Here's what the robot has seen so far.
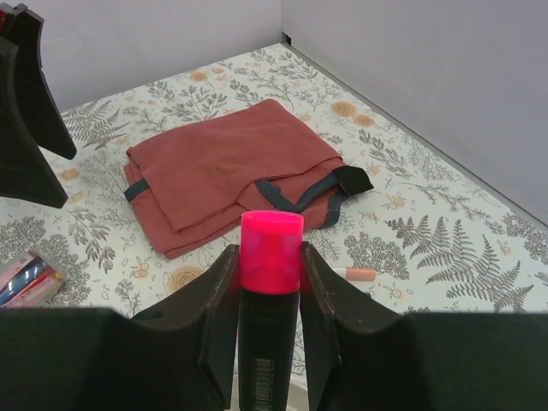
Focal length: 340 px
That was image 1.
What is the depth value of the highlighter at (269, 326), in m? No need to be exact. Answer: about 0.14 m
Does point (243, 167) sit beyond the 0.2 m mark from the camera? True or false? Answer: true
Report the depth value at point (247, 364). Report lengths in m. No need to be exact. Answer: about 0.14 m
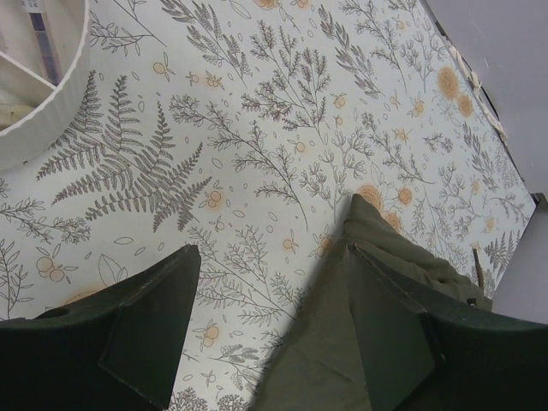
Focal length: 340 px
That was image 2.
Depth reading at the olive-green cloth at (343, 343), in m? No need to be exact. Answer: about 0.30 m
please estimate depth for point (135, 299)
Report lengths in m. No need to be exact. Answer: about 0.09 m
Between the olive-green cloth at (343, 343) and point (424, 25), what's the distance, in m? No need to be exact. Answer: about 0.37 m
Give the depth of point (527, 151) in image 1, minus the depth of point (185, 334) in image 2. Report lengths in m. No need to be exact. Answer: 0.27 m
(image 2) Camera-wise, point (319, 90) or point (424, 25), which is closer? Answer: point (319, 90)
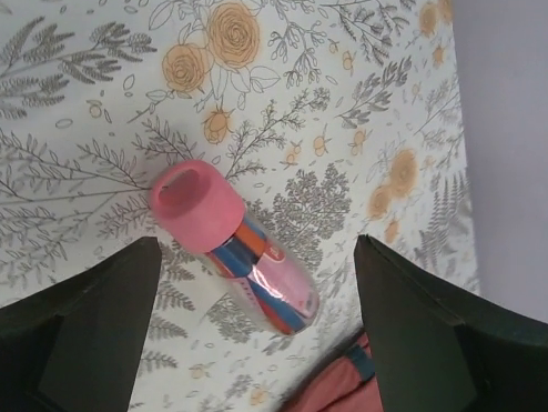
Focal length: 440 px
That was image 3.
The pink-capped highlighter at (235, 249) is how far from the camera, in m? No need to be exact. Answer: about 0.24 m
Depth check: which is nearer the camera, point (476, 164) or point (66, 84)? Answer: point (66, 84)
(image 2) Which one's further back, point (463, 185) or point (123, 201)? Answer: point (463, 185)
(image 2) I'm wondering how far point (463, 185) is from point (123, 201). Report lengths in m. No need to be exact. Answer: about 0.39 m
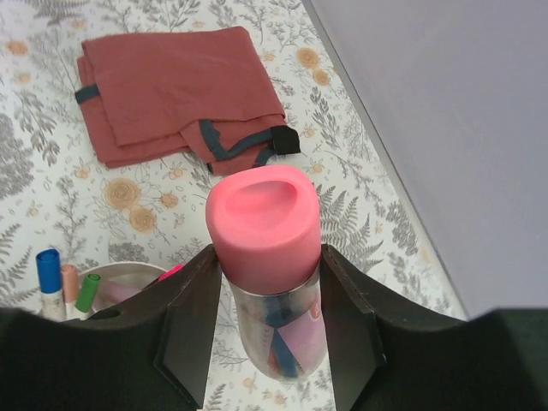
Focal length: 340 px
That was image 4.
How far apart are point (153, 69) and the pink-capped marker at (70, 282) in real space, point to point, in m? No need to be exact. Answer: about 0.29 m
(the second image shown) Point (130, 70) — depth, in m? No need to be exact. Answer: about 0.24 m
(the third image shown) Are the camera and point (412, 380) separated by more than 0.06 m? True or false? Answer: true
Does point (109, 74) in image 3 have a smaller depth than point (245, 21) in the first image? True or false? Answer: true
